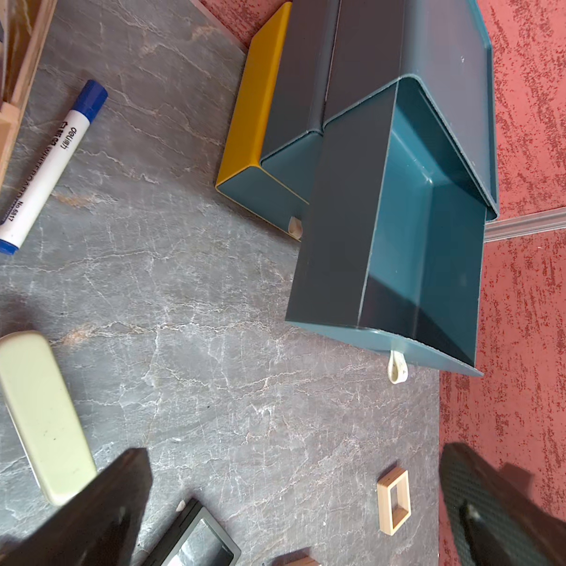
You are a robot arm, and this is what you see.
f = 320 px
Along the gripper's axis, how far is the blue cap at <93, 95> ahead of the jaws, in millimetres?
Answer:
229 millimetres
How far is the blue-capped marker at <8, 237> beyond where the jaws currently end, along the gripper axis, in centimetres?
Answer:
13.8 centimetres
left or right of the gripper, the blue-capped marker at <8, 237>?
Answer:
left
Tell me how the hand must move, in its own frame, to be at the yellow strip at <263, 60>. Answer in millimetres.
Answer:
left: 35 millimetres / up: 132 millimetres / forward: 346 millimetres
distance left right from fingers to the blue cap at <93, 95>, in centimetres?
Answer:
left: 16.2 centimetres
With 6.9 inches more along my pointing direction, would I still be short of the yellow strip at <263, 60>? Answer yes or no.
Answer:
yes
